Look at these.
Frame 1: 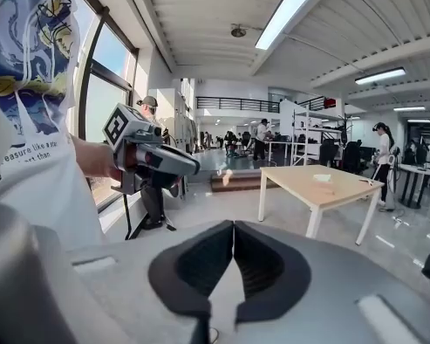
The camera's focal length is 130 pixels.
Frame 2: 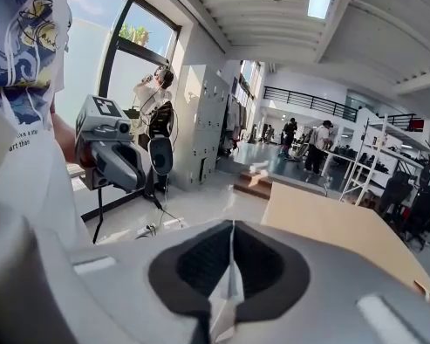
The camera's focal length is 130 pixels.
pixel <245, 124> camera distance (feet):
11.3
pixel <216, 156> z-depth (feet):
8.4
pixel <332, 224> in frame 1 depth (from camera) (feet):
4.5
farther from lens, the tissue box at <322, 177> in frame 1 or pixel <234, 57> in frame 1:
pixel <234, 57> in frame 1
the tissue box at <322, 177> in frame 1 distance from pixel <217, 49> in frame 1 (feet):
9.2
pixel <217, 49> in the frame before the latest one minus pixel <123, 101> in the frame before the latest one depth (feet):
1.3
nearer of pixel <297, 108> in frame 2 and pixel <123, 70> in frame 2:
pixel <123, 70> in frame 2
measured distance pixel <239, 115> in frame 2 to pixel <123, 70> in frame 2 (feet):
8.4
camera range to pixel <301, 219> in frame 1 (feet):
5.3
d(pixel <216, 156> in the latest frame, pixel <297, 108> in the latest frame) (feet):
13.1
